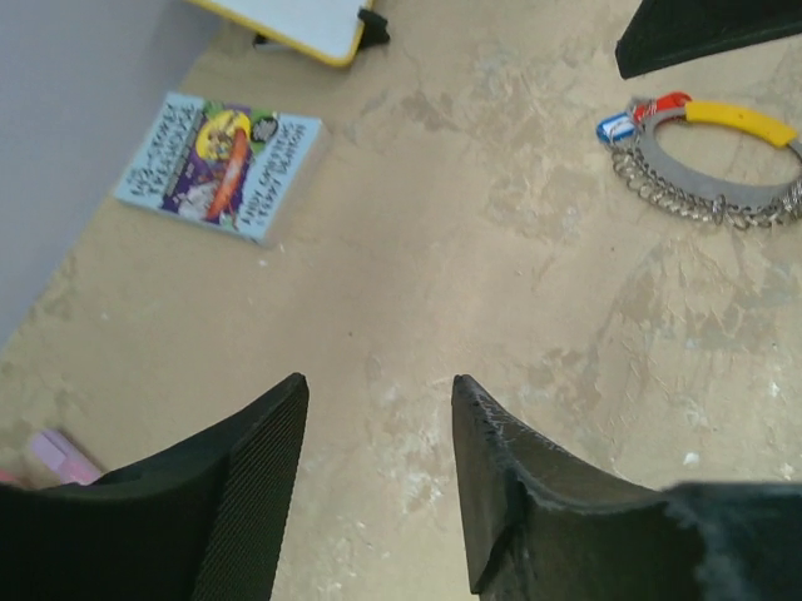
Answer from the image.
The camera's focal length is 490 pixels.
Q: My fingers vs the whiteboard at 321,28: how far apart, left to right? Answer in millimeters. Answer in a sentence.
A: Centering the tool tip on the whiteboard at 321,28 calls for a sideways translation of 74 mm left.
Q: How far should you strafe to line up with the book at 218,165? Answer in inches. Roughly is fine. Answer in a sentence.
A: The off-center distance of the book at 218,165 from the gripper centerline is 7 in left.
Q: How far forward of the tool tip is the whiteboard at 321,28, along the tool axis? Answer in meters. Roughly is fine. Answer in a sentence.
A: Looking down the gripper's axis, the fingertips are behind the whiteboard at 321,28 by 0.44 m.
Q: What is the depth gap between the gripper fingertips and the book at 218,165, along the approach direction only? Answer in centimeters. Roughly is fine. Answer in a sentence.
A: Looking down the gripper's axis, the fingertips are behind the book at 218,165 by 34 cm.
